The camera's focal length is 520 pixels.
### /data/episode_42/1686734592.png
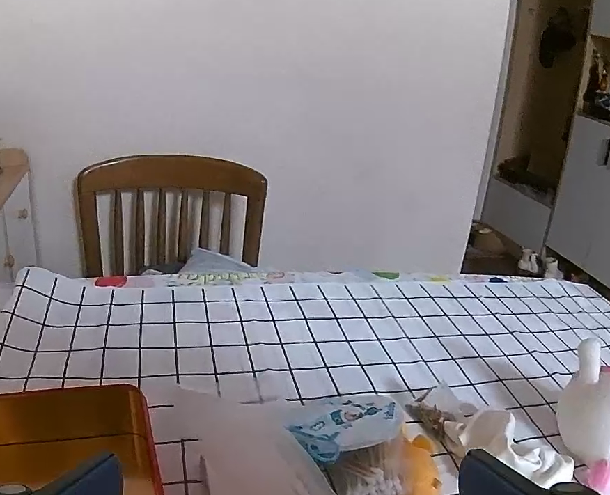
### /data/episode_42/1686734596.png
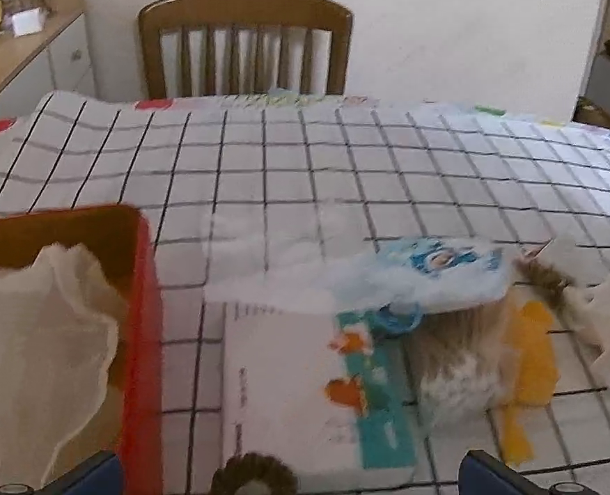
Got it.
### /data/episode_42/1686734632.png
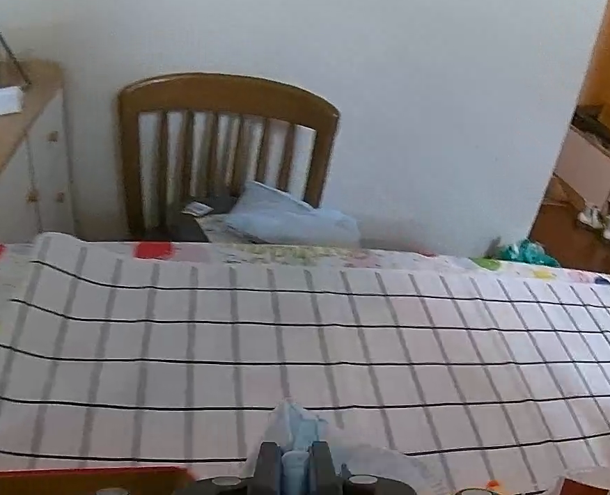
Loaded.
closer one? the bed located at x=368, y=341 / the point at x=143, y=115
bed located at x=368, y=341
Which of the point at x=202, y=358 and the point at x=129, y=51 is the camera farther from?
point at x=129, y=51
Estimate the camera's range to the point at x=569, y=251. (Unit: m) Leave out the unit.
2.30
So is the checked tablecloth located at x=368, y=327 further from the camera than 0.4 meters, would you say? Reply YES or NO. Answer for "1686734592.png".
YES
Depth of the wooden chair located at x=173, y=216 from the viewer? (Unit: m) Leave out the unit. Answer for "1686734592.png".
1.27
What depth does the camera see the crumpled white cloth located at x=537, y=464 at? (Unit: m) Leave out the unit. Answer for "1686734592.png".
0.39
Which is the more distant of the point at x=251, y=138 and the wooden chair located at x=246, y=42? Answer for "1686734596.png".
wooden chair located at x=246, y=42
